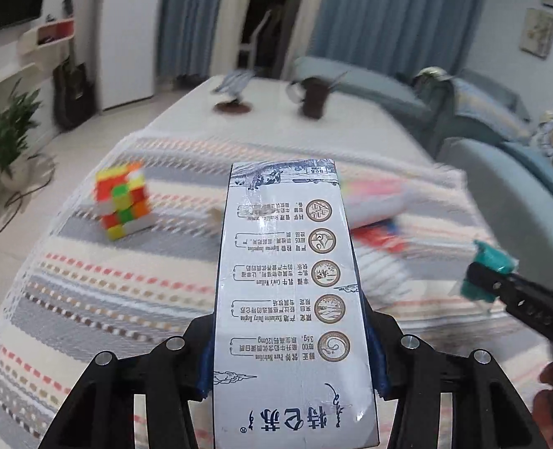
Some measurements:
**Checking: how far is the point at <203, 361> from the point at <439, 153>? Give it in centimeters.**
132.0 cm

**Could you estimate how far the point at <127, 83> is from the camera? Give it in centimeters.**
145.7 cm

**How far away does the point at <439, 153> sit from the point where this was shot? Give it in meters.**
1.031 m

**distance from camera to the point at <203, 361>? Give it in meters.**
0.075 m

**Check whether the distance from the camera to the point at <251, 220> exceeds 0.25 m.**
no

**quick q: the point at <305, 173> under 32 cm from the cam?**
yes

